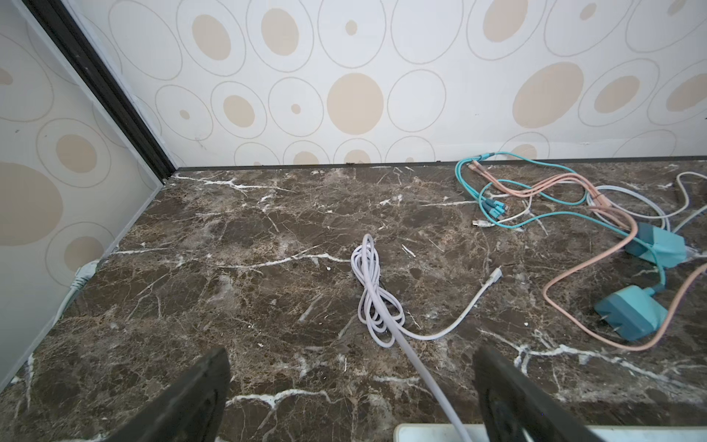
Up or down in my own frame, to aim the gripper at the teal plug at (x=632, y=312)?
down
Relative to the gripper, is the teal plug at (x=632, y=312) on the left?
no
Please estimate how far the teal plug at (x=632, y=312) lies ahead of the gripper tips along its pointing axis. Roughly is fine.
129 millimeters
